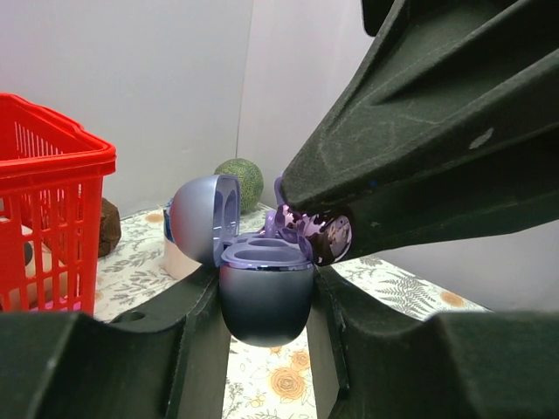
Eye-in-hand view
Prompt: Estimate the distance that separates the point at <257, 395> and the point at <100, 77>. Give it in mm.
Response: About 571 millimeters.

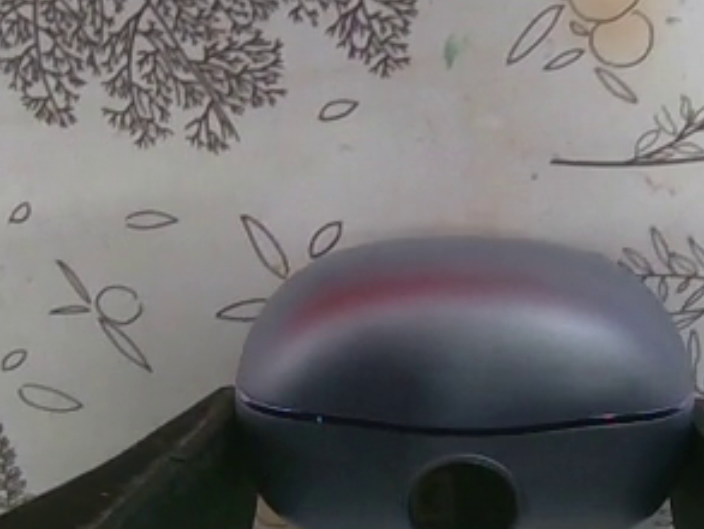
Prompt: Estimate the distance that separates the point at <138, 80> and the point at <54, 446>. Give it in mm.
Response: About 62 millimeters.

